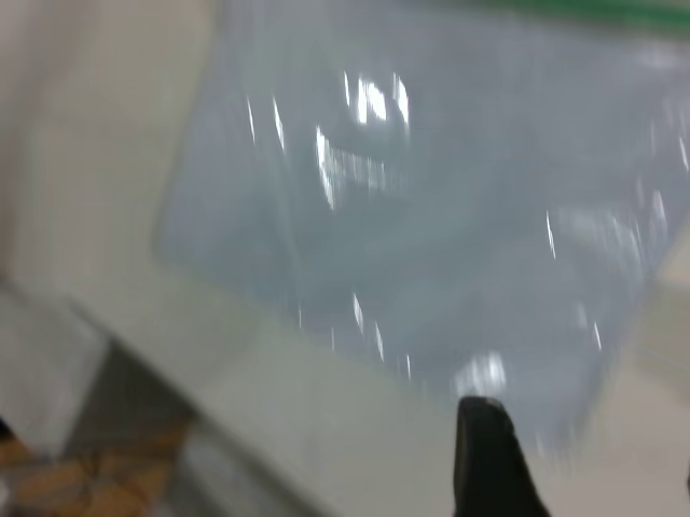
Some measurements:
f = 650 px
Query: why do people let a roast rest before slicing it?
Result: resting helps the meat hold on to more of its juices when it's cut.
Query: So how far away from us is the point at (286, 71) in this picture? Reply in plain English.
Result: The point at (286, 71) has a depth from the camera of 41.9cm.
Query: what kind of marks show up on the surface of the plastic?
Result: it has bright white streaks and spots where light is reflecting off it.
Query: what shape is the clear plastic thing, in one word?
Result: rectangular
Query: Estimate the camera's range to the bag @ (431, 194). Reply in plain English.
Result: The distance between the lens and the bag @ (431, 194) is 37.0cm.
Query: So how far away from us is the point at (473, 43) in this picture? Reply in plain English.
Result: From the look of it, the point at (473, 43) is 35.2cm from the camera.
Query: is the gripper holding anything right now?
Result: no, there's nothing that looks held by the dark finger in view.
